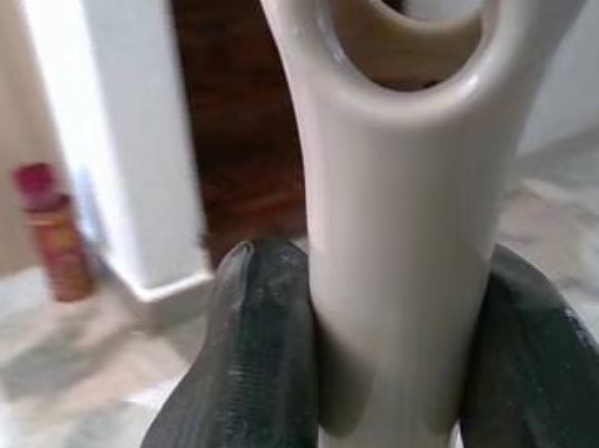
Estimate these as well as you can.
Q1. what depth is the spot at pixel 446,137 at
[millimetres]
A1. 60 mm

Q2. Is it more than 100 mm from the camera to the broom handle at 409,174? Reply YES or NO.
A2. NO

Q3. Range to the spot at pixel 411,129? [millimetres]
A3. 60 mm

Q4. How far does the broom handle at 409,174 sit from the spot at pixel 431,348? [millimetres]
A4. 24 mm

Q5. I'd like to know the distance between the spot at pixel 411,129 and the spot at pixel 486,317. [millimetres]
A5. 30 mm

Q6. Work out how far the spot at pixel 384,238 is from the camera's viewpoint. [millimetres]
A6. 67 mm

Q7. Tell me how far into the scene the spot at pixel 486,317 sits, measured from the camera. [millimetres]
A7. 79 mm

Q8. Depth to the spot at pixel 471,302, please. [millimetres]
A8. 75 mm

